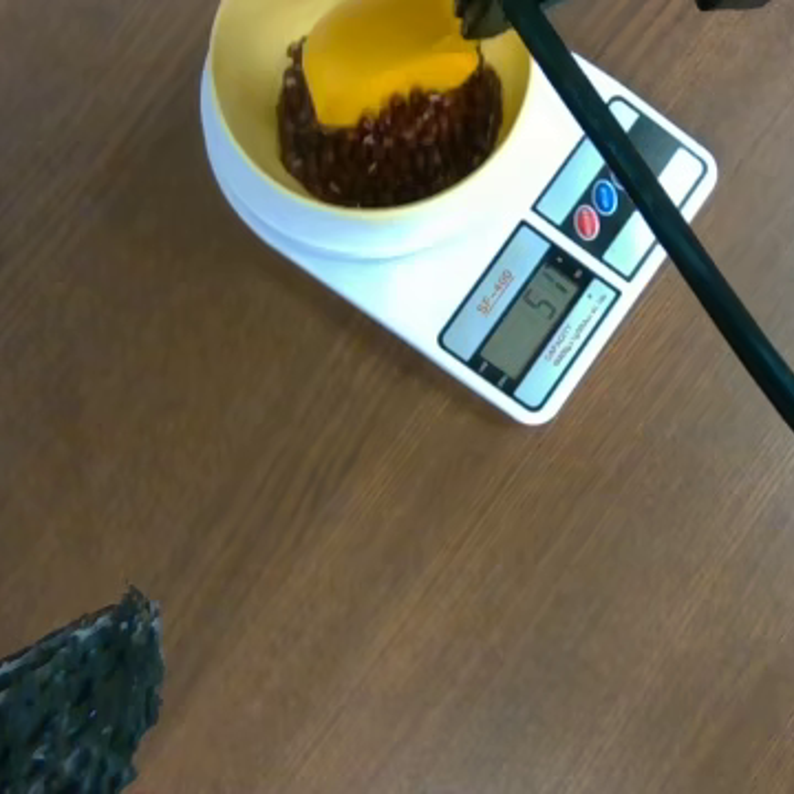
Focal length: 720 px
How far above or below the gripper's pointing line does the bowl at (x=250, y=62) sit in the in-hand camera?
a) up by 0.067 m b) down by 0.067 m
a
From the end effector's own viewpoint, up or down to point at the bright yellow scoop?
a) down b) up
b
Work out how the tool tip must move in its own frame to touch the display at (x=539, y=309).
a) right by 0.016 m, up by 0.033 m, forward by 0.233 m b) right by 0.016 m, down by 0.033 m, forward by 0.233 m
b
